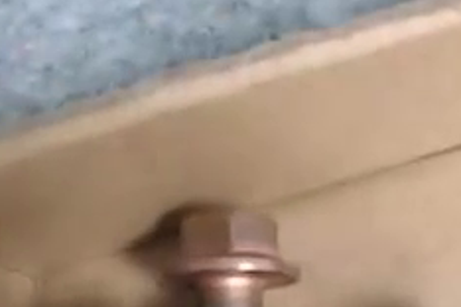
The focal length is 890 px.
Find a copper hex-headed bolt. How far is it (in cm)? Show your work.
Location: (229, 245)
Endpoints: (179, 257), (298, 269)
Span in pixels = sqrt((298 - 179)**2 + (269 - 257)**2) = 120 px
Real span ~ 1.7 cm
Depth = focal length * real span / span in pixels = 890 * 1.7 / 120 = 12.6 cm
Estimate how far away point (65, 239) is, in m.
0.13
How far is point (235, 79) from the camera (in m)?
0.11
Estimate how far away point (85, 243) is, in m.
0.13
